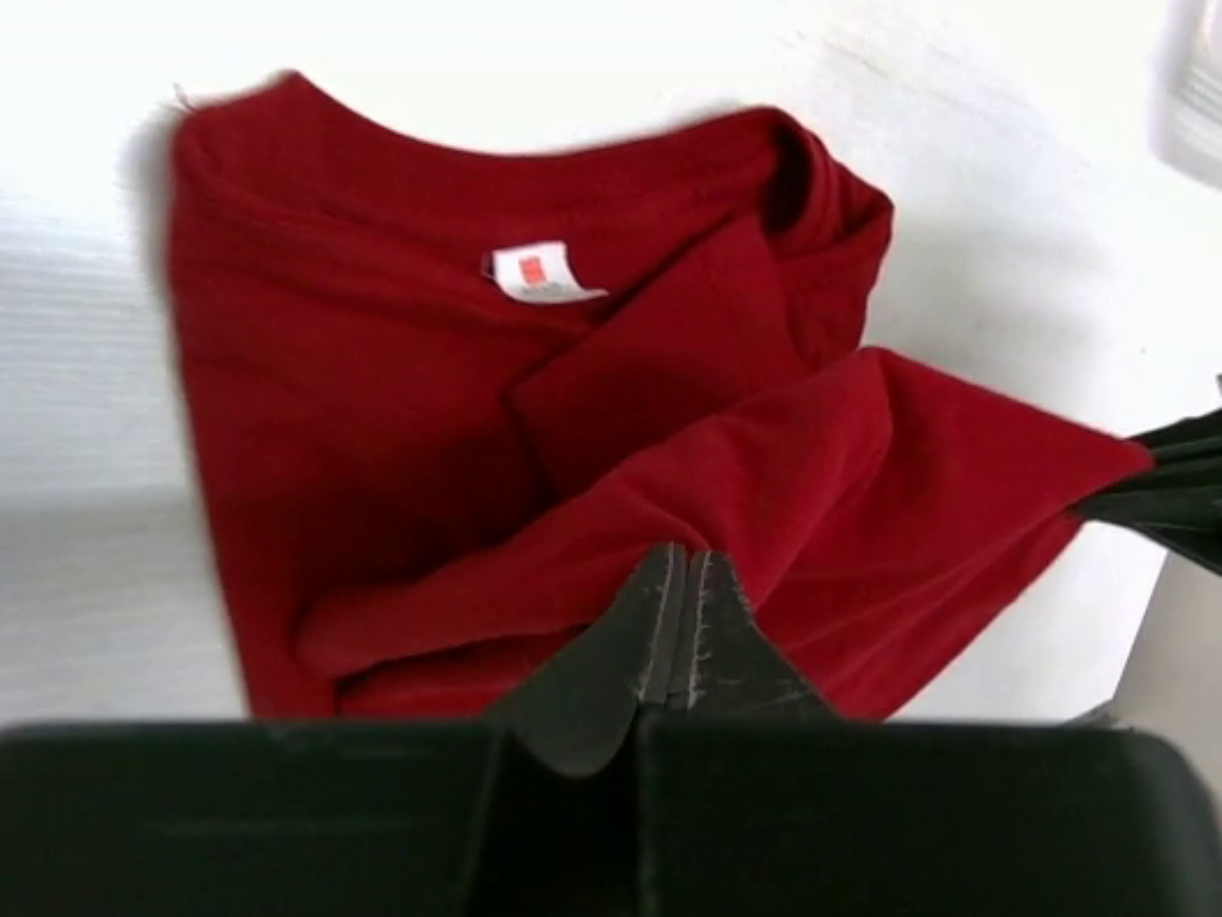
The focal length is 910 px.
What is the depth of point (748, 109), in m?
0.281
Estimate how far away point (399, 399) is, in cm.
23.9
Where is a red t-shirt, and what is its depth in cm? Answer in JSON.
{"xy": [445, 459], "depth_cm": 25.2}
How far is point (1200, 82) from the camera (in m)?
0.497
